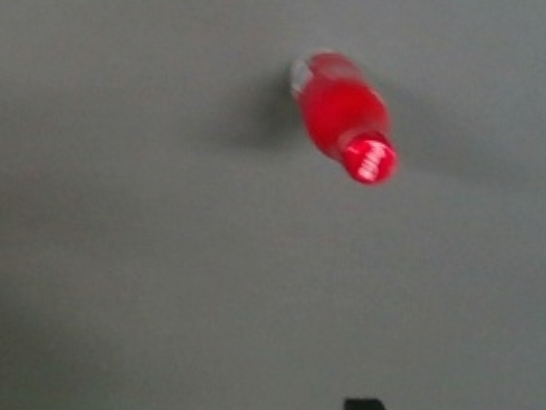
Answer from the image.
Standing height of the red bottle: 0.188 meters.
